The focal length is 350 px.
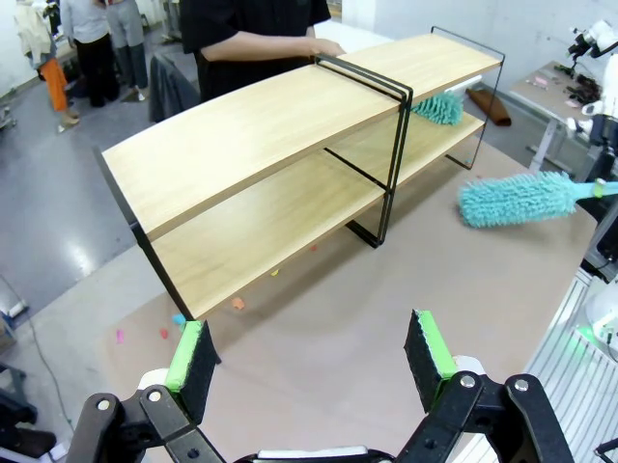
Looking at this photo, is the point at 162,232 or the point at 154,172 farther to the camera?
the point at 154,172

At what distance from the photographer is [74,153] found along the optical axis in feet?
7.78

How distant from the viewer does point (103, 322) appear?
1442 mm

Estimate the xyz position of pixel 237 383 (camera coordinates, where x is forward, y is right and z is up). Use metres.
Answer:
(0.555, -0.122, -0.251)

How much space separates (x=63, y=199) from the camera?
2028 millimetres

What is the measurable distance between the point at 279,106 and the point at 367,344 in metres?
0.42

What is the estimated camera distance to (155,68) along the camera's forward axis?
6.240ft

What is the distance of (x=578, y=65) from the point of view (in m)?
1.96

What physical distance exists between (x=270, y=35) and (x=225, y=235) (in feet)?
1.89

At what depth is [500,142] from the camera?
244.8 cm

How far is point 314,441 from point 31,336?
1.72m

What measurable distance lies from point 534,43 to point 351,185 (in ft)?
10.68

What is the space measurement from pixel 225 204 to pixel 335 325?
0.964 feet

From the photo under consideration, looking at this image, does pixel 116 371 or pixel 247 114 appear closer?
pixel 247 114

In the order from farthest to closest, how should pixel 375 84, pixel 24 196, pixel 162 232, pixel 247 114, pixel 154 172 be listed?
pixel 24 196 > pixel 375 84 > pixel 247 114 > pixel 154 172 > pixel 162 232

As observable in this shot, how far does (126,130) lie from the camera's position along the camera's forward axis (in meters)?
2.52

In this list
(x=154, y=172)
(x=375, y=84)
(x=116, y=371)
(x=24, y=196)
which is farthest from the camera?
(x=24, y=196)

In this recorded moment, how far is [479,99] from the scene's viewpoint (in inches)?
88.21

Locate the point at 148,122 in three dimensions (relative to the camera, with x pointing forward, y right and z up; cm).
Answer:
(255.9, -131.3, 93.0)

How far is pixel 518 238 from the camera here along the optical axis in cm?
75.0

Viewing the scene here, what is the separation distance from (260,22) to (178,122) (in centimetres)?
49.0

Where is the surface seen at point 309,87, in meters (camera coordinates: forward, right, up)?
(0.503, 0.001, 0.228)

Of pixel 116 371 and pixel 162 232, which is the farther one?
pixel 116 371
